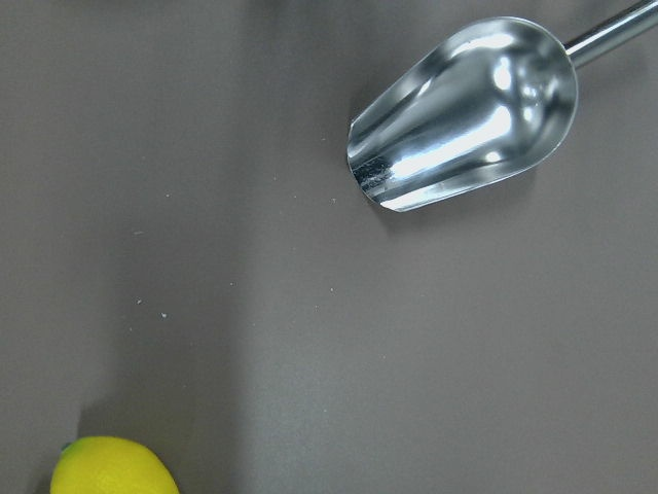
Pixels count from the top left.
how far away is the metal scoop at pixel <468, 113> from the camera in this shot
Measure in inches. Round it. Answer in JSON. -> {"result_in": 12}
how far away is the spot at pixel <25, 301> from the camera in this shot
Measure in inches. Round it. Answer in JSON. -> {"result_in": 13}
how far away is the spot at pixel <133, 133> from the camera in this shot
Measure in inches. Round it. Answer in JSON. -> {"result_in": 13}
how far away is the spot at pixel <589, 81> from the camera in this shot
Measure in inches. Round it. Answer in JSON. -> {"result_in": 13}
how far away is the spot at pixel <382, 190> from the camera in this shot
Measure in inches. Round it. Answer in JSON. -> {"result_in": 13}
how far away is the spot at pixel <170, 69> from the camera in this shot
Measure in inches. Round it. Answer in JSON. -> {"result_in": 13}
